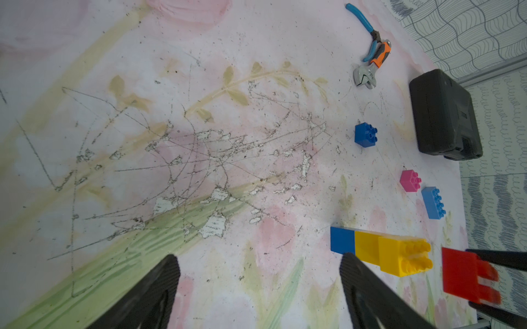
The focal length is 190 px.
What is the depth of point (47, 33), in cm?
15.0
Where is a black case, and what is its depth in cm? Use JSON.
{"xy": [447, 132], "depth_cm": 41.5}
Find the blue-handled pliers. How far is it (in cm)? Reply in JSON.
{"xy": [363, 21], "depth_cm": 40.8}
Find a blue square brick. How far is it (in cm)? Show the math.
Location: (343, 235)
Endpoints: (330, 240), (354, 240)
Apparent size = 354 − 330 = 24 px
Actual size ≈ 3.3 cm
Distance from the camera = focal length × actual size ÷ apparent size = 190 × 3.3 ÷ 24 = 26.1 cm
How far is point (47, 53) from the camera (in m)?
0.15
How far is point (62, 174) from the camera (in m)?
0.14
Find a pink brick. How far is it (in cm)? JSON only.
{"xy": [410, 181], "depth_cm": 37.9}
